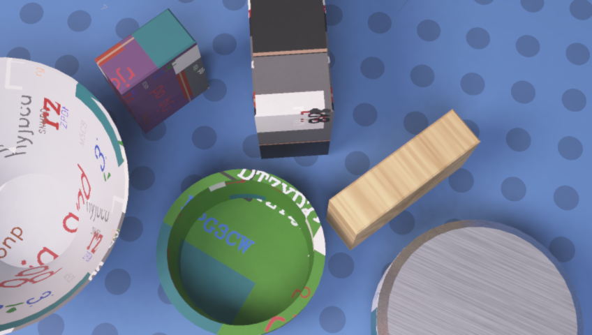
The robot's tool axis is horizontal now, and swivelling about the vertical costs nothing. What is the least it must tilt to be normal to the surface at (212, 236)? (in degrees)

90°

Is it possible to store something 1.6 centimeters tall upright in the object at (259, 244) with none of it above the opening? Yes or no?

Yes

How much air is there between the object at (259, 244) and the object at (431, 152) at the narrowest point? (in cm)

0.6 centimeters

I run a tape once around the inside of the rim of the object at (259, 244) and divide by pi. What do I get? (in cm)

6.2 centimeters

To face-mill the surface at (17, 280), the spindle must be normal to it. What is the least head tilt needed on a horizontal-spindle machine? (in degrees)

31°

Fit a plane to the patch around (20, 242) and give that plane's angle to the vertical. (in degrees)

90°

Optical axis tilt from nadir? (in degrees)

16°

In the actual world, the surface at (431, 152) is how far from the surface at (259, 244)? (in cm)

8.9 centimeters

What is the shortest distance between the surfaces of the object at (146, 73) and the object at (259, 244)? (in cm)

4.3 centimeters

